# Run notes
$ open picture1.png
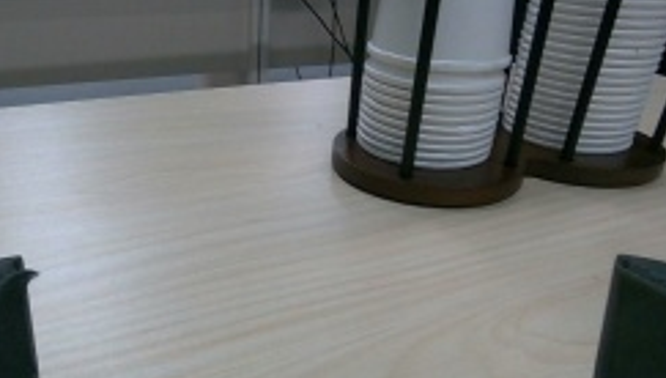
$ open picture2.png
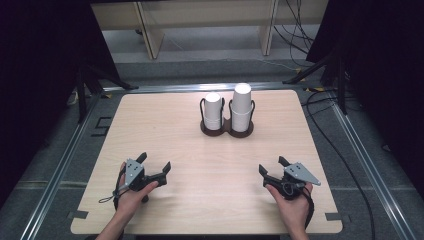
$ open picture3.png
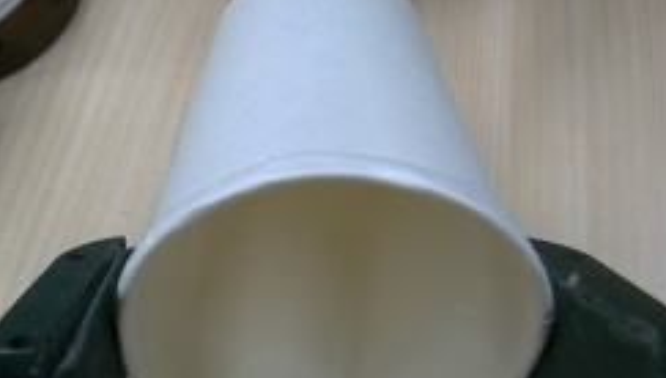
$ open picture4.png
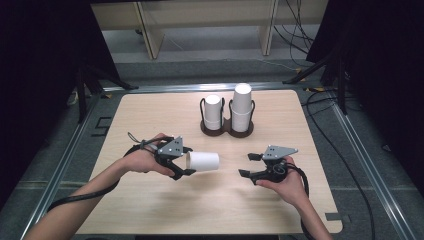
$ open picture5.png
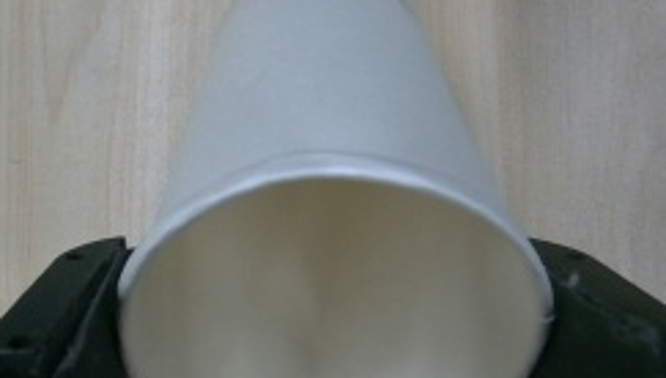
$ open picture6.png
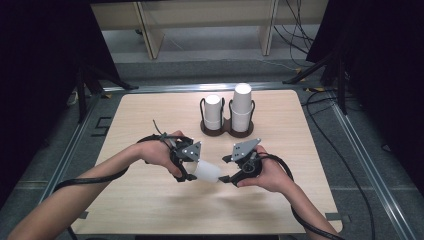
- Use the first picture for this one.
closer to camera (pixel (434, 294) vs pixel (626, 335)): Pixel (626, 335)
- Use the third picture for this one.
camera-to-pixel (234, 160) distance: 72 millimeters
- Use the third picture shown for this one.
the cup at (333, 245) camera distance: 75 millimeters
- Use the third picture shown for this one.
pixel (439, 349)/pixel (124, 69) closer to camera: Pixel (439, 349)
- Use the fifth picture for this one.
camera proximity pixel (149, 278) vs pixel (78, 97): Pixel (149, 278)
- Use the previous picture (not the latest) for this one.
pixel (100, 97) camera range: 202 millimeters
